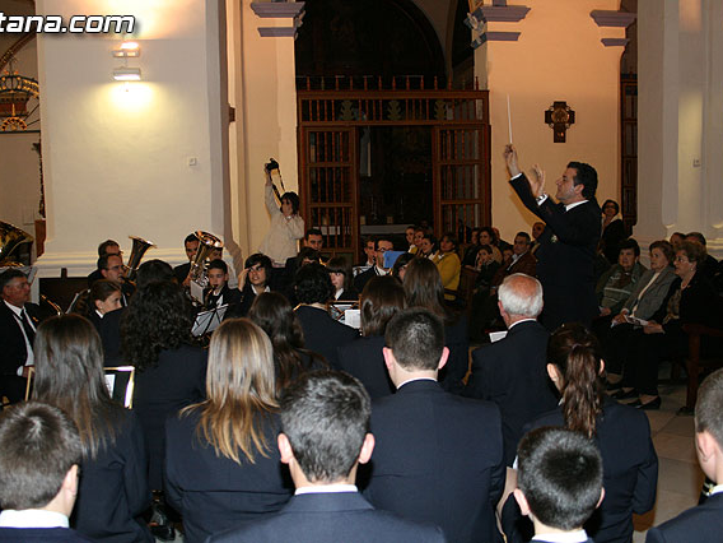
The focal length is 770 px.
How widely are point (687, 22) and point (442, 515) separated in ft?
25.5

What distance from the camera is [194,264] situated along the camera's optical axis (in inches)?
273

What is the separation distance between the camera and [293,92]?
35.9 ft

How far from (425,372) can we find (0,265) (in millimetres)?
5457

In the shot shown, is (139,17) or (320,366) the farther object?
(139,17)

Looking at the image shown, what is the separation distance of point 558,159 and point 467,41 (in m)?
4.32

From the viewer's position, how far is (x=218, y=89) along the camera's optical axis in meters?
7.71

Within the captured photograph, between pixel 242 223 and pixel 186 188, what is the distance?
3143mm

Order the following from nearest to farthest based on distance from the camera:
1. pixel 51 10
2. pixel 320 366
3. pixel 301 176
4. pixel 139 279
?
pixel 320 366 → pixel 139 279 → pixel 51 10 → pixel 301 176

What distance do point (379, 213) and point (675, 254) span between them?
977cm

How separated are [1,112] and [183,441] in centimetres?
1489

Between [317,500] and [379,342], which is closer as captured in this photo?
[317,500]

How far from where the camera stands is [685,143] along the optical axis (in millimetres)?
8581

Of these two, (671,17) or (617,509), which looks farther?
(671,17)

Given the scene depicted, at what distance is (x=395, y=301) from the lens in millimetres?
3967

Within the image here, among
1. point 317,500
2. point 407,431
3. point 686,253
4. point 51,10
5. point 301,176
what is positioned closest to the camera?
point 317,500

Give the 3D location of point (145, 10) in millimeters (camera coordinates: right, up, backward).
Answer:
(-2097, 2529, -7476)

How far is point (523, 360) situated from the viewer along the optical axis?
347 centimetres

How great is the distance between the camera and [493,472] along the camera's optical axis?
8.34ft

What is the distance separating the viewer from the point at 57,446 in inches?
66.9

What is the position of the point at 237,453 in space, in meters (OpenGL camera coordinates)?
(-0.39, -0.57, -2.44)

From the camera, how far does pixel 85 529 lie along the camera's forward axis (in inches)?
102

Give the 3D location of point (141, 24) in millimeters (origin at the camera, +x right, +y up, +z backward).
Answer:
(-2140, 2401, -7499)
